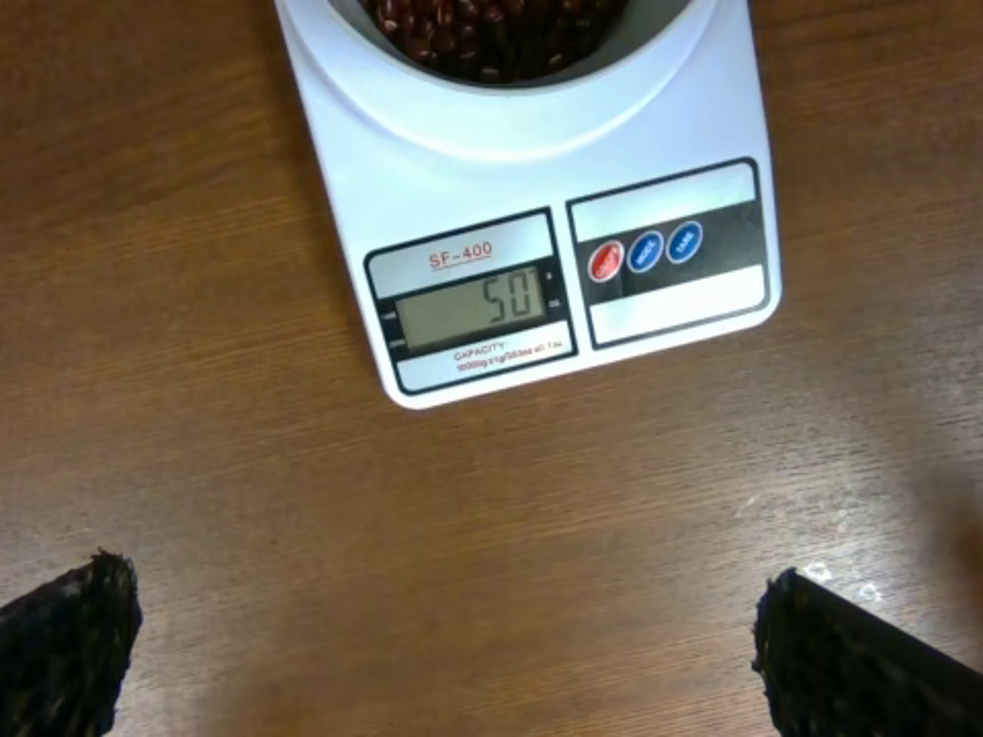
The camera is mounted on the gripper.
**Question:** What lateral correction lines the TCP up with the red button at <607, 258>?
A. 2 inches right B. 2 inches left
**Answer:** A

**Question:** What direction, left or right, puts the gripper in line with the blue button at <689, 236>?
A. left B. right
**Answer:** B

**Question:** Which way is the white scale at <556, 213>, left or right of the gripper jaws?
A. right B. left
**Answer:** A

